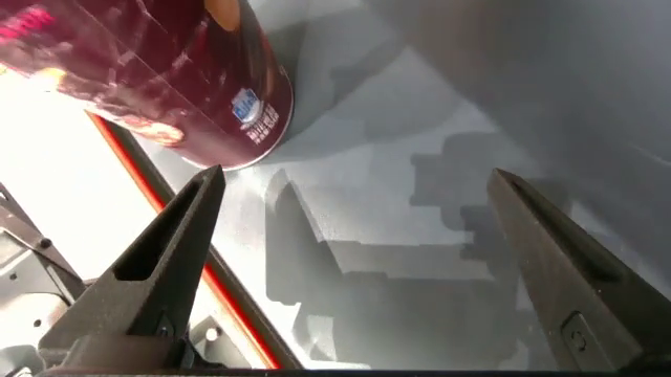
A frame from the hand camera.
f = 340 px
Q1. Is it more than 37 cm from the camera to pixel (341, 177)? Answer in JSON.
A1. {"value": false}

Q2. Measure the straight-line distance from pixel (269, 353) to pixel (611, 199). Report lengths in centimeters. Answer in JSON.
A2. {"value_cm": 17.9}

Q3. Nearer to camera: pixel (446, 360), or pixel (96, 320)? Answer in JSON.
A3. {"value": "pixel (96, 320)"}

Q4. need distance pixel (341, 177) to pixel (96, 320)
Report lengths in centimeters. Answer in JSON.
A4. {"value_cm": 12.5}

Q5. How far is pixel (407, 189) away from pixel (545, 79) in centimeters? Answer in JSON.
A5. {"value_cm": 9.5}

Q6. What distance is pixel (407, 189) from the camera at in centimeters? Answer in JSON.
A6. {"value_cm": 17.2}

Q7. How far into the scene is pixel (545, 79), counting from the camera in centimeters? Answer in JSON.
A7. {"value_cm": 18.0}

Q8. Tell me how far into the scene pixel (611, 199) sits, measured from the camera. Report lengths in centimeters. Answer in JSON.
A8. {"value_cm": 16.4}

